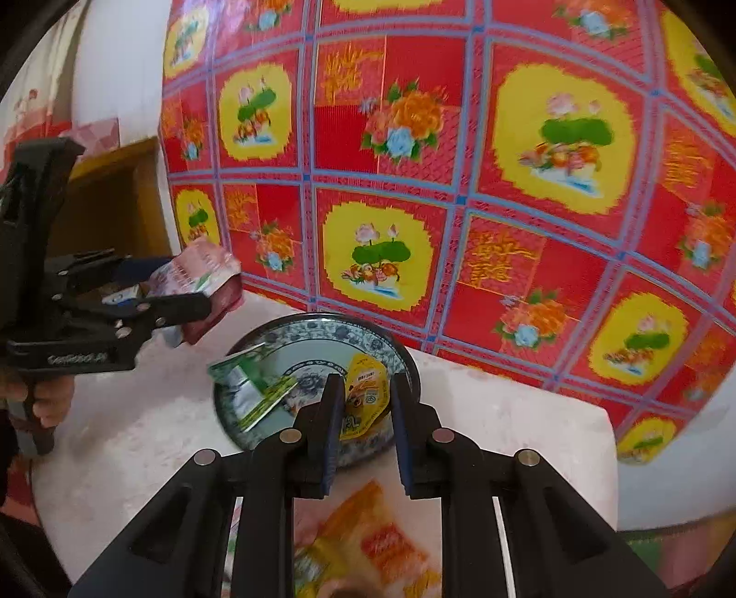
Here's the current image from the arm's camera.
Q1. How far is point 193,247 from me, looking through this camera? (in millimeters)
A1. Estimated at 184 millimeters.

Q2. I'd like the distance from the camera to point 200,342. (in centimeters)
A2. Maybe 27 centimeters.

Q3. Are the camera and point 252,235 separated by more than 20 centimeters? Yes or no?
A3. Yes

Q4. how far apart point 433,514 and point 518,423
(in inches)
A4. Approximately 4 inches.

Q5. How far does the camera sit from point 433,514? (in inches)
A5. It's about 6 inches away.

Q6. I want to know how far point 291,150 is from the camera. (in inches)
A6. About 9 inches.

